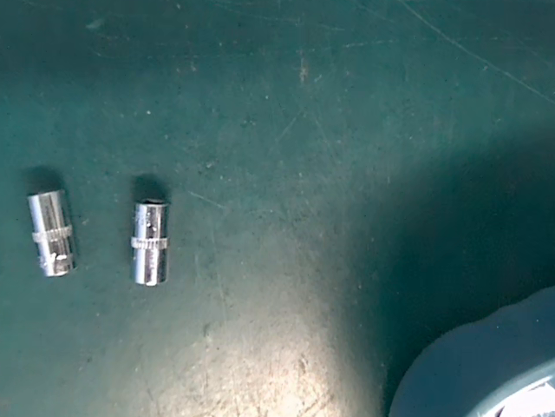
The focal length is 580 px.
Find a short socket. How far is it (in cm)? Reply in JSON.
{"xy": [153, 211], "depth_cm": 19.1}
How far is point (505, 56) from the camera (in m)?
0.21
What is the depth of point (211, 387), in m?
0.21
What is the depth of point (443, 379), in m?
0.20
